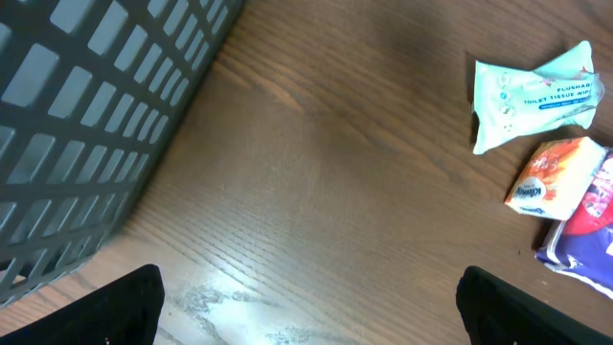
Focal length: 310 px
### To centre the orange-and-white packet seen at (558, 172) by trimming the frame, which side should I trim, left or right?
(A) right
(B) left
B

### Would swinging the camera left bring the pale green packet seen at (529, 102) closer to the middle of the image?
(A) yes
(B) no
B

